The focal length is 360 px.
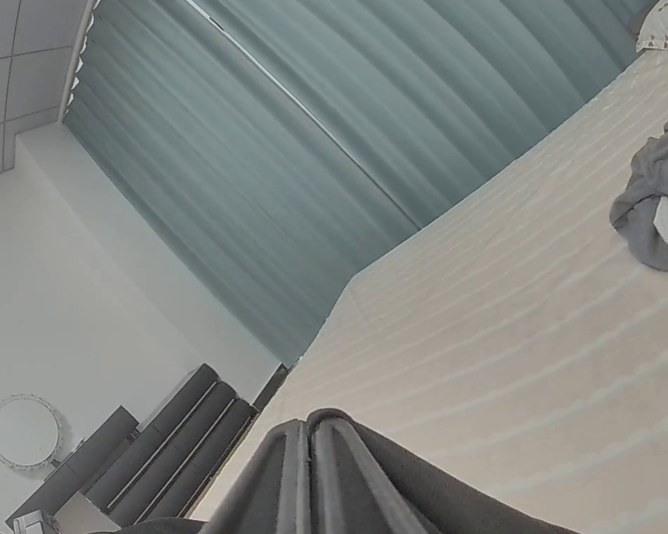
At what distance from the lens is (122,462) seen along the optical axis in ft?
5.866

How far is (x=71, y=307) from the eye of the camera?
2264 millimetres

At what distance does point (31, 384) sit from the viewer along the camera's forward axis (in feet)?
6.125

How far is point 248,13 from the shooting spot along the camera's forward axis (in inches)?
60.18

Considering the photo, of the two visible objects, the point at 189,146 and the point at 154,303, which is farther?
the point at 154,303

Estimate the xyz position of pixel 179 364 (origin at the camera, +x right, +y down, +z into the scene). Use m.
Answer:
(-1.194, 0.784, 2.624)

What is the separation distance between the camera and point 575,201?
68.8 centimetres

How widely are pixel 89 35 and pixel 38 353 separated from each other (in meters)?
2.304

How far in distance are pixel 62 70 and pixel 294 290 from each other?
243.8 centimetres

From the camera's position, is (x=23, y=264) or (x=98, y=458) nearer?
(x=98, y=458)

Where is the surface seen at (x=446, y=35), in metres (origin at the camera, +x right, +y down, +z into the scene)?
(0.499, -0.967, 1.318)

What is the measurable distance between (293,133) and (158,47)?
1.055 meters

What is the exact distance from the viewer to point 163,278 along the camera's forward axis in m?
2.531

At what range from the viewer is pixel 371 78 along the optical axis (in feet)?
5.017

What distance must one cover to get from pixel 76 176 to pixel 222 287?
149.4cm

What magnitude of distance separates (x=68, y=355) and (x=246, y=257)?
1480mm

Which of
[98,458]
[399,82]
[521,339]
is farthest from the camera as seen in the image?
[98,458]

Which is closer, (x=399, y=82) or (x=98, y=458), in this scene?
(x=399, y=82)

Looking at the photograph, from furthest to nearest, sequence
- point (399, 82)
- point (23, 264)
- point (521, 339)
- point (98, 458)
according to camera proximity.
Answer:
point (23, 264) → point (98, 458) → point (399, 82) → point (521, 339)

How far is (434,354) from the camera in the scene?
0.700 metres

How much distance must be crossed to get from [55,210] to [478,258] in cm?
294.2

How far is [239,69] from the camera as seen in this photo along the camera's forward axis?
67.42 inches

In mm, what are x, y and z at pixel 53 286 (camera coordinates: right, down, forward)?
(-2090, 184, 2232)
